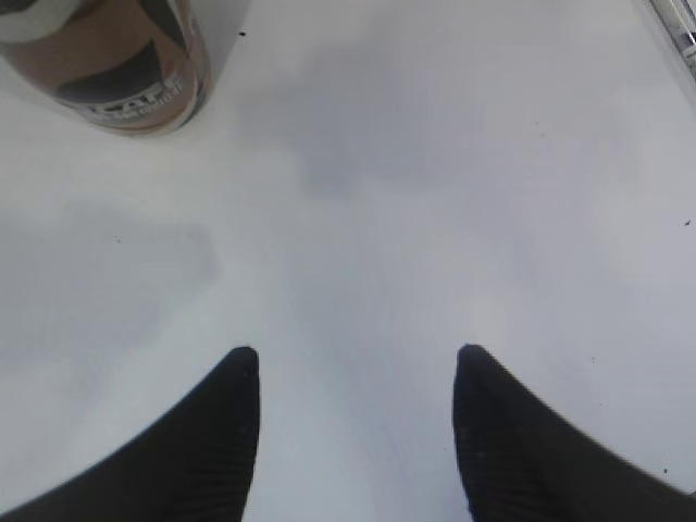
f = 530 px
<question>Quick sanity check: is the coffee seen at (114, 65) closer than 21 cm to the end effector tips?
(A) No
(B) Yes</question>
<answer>B</answer>
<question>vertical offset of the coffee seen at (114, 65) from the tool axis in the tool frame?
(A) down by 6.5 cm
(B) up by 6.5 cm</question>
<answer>B</answer>
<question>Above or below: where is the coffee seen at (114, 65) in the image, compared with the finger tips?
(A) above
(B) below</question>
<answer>A</answer>
